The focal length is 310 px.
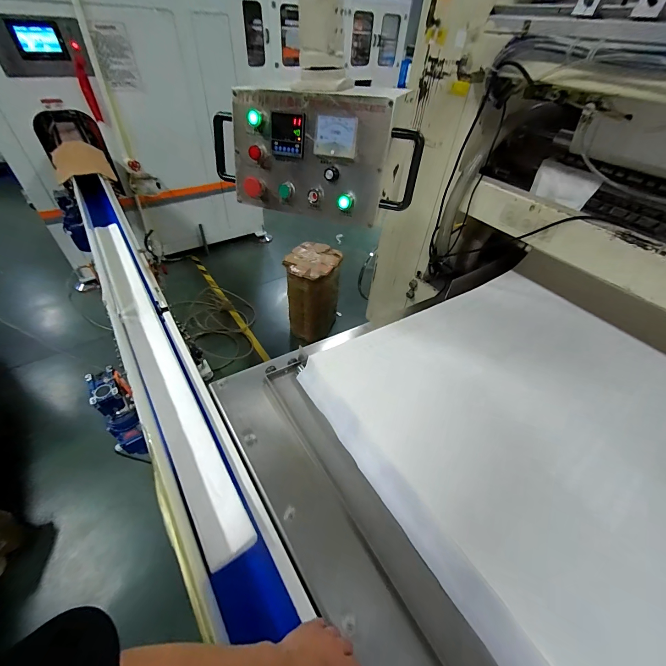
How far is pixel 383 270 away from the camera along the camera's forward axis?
5.116 feet

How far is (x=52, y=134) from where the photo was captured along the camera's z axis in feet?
5.797

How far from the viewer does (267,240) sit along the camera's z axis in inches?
109.05

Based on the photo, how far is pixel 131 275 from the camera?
1.049 meters

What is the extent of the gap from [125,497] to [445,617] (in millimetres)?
1270

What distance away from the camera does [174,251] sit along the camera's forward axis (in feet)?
7.951

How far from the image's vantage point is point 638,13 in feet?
1.825

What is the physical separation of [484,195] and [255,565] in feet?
3.859

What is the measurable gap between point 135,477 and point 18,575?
44.1cm

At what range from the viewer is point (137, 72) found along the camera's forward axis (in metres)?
1.665

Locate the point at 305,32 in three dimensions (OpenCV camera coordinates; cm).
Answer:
(-4.7, -52.1, 52.8)

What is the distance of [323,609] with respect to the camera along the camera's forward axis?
1.770ft

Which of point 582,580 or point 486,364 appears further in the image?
point 486,364

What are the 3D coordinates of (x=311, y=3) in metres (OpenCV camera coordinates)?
(-0.036, -0.541, 0.501)

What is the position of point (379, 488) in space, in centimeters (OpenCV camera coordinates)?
(10.3, 34.2, 68.2)

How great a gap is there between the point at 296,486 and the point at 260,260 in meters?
2.448

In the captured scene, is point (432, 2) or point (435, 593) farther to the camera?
point (432, 2)

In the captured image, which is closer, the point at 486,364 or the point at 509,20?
the point at 509,20

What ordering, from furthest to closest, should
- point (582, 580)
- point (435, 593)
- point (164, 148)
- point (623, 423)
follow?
point (164, 148)
point (623, 423)
point (582, 580)
point (435, 593)

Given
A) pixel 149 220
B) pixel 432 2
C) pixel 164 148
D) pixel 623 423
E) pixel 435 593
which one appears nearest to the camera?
pixel 435 593

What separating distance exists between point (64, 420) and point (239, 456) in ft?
6.027

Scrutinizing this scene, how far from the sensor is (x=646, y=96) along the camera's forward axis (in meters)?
0.588

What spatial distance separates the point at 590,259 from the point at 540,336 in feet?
0.883
